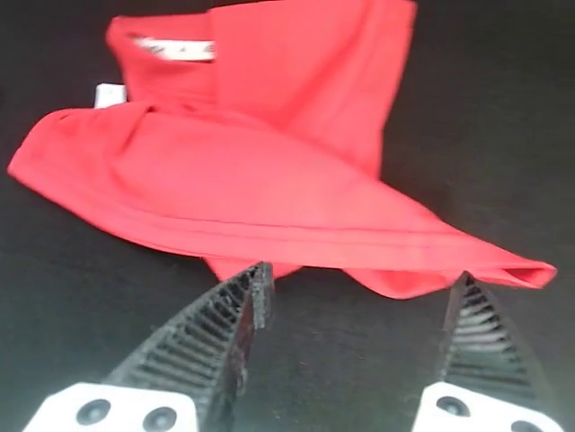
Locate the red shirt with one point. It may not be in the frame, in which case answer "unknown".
(270, 180)
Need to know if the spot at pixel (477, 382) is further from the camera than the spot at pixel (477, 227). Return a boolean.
False
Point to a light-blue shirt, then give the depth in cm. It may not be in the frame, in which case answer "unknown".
unknown
